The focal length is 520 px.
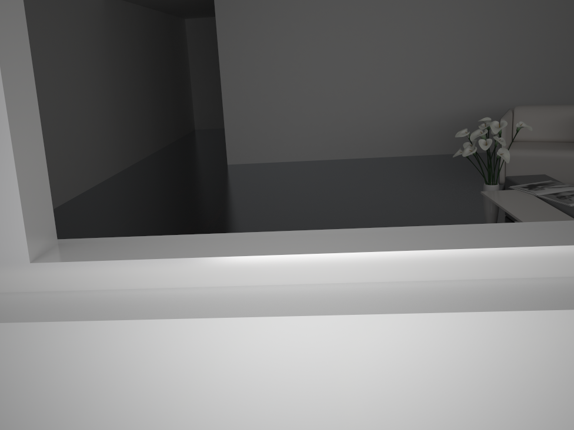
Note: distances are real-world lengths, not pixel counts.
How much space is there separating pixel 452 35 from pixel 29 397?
600 cm

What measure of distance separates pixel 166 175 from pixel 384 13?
3332mm

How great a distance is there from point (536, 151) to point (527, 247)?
13.2ft

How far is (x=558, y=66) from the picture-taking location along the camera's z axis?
6.15 meters

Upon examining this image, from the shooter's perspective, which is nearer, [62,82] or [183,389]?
[183,389]

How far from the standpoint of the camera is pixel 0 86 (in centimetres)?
93

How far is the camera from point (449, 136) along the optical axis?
6.49m

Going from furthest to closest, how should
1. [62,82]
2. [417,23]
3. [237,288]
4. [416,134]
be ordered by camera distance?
[416,134] > [417,23] > [62,82] > [237,288]

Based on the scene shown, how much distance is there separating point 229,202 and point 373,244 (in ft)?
13.1

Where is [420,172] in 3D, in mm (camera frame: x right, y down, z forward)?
(1466, -469, 5674)

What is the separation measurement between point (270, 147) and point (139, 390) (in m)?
5.38

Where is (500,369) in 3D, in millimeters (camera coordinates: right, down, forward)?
(543, 389, 1384)

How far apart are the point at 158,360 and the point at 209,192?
4.02 meters

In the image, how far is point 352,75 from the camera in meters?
6.34

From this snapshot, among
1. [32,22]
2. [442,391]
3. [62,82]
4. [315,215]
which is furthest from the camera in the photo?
[62,82]

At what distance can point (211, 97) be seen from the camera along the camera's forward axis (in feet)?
34.4

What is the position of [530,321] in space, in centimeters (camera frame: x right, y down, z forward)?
(61, 26, 134)

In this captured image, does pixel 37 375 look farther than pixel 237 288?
Yes

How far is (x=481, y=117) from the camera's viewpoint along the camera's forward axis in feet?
21.0

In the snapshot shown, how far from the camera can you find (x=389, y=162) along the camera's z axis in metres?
6.29

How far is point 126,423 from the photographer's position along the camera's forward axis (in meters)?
1.51

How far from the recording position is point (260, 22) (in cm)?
621

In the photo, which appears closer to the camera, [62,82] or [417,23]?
[62,82]
